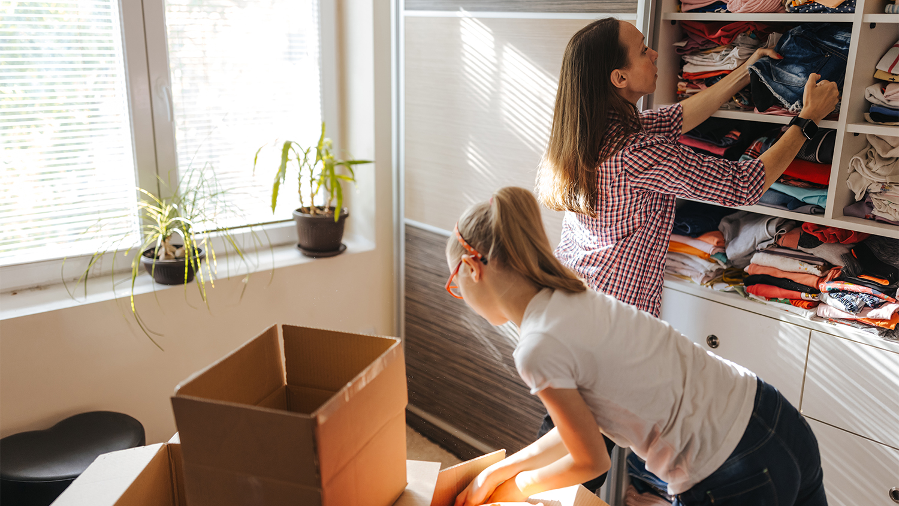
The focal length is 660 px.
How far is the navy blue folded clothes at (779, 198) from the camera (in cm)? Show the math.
Endpoints: (761, 195), (804, 204)
Real span ≈ 11.2 cm
Span in pixels = √((804 - 761)² + (204 - 195)²) = 44 px
Distance from the camera = focal length · real span / span in pixels = 660 · 11.2 / 44 = 168.0 cm
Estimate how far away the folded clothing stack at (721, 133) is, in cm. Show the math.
Endpoints: (679, 140), (779, 127)
Real span ≈ 27.5 cm
Span in pixels = √((779 - 679)² + (140 - 127)²) = 101 px
Distance from the camera = focal length · real span / span in pixels = 660 · 27.5 / 101 = 179.7 cm
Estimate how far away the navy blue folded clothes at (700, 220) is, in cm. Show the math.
Endpoints: (682, 201), (736, 210)
Real span ≈ 15.6 cm
Span in pixels = √((736 - 682)² + (210 - 201)²) = 55 px
Distance from the camera = focal length · real span / span in pixels = 660 · 15.6 / 55 = 187.2 cm
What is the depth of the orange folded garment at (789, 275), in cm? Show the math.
Endpoints: (746, 267), (820, 282)
Real span ≈ 19.0 cm
Span in pixels = √((820 - 746)² + (282 - 267)²) = 76 px
Distance from the camera = focal length · real span / span in pixels = 660 · 19.0 / 76 = 165.0 cm
